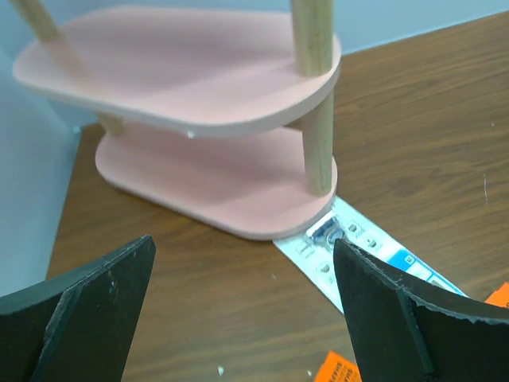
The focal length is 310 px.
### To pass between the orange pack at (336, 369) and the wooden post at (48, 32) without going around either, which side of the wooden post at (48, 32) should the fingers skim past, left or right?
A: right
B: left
A

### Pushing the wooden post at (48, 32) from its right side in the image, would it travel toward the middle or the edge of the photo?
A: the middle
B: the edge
B

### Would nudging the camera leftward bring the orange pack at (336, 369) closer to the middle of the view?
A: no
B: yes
A

